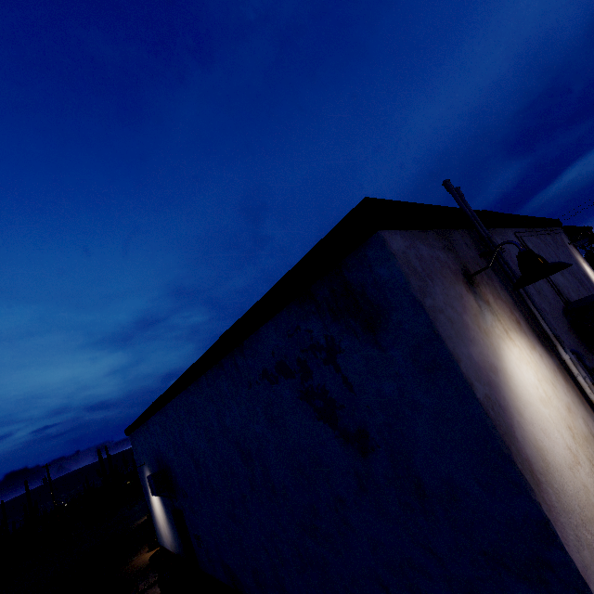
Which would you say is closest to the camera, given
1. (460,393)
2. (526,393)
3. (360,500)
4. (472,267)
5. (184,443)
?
(460,393)

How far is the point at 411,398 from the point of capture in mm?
2432

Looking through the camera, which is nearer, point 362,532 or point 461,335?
point 461,335

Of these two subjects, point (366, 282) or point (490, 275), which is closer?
point (366, 282)

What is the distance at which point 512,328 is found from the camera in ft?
10.1

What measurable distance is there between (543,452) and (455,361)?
1018mm

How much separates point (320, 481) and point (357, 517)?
0.53 m

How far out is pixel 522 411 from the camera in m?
2.35

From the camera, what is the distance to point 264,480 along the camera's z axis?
4418 mm

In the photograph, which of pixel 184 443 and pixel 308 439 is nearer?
pixel 308 439

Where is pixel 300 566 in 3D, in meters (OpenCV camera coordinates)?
(0.04, 3.71, 4.08)

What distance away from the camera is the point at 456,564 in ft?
7.80

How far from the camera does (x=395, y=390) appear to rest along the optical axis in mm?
2529

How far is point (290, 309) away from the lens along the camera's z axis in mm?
3377

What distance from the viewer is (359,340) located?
8.94 ft

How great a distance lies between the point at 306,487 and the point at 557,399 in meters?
2.88

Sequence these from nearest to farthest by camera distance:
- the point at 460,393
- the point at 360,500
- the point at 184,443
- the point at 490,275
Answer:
the point at 460,393
the point at 360,500
the point at 490,275
the point at 184,443

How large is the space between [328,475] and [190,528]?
6.57 m

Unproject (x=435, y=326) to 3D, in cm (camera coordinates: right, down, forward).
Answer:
(103, 22, 221)

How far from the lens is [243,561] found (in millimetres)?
5473

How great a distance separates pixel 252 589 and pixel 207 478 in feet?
6.64

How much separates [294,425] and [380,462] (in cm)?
121

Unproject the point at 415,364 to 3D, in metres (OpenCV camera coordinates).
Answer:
(0.94, 0.53, 2.36)
